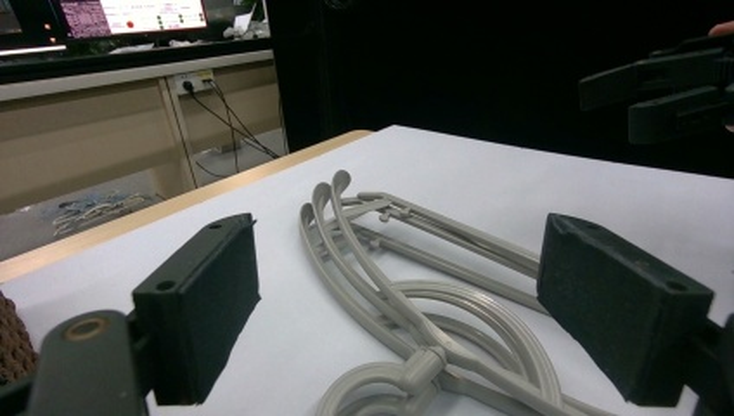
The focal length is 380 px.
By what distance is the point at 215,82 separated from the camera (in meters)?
1.687

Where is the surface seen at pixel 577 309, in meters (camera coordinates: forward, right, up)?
(0.087, 0.049, -0.023)

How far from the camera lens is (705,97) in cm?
21.1

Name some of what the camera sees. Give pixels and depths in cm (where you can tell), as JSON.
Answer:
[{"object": "lit monitor", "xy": [130, 16], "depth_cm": 191.8}, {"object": "hangers", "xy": [416, 293]}]

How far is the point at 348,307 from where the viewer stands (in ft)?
0.955

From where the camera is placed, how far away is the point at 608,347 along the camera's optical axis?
0.078 m

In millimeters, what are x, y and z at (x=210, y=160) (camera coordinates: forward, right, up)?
(1848, -773, 236)

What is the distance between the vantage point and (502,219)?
0.414 metres

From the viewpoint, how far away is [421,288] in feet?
0.895

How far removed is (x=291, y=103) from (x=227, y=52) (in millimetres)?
349

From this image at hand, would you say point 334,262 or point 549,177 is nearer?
point 334,262

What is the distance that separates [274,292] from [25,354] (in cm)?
16.4

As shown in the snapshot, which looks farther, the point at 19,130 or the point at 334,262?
the point at 19,130

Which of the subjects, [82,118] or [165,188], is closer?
[82,118]

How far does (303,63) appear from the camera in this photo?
1.493 metres

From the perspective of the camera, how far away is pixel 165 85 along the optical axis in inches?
60.90

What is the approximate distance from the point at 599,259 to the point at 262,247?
348 mm

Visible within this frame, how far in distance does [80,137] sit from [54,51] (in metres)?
0.719
